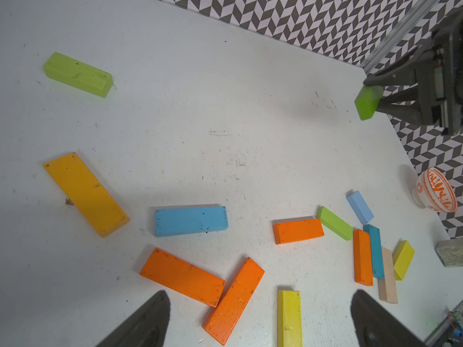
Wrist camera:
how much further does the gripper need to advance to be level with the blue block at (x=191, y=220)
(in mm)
Something like 137 millimetres.
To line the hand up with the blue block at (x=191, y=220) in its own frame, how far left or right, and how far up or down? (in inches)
Move 3.0 inches left and 2.3 inches down.
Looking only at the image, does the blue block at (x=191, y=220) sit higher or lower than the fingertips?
The blue block at (x=191, y=220) is higher in the image.
